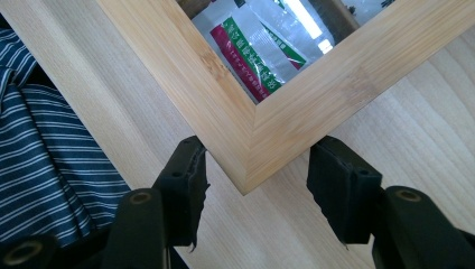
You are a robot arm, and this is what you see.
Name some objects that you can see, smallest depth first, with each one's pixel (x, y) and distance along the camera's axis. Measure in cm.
light wooden tray: [250, 142]; 10.3 cm
clear plastic packet: [304, 11]; 11.1 cm
clear plastic packet: [287, 31]; 11.4 cm
clear plastic packet: [242, 43]; 11.8 cm

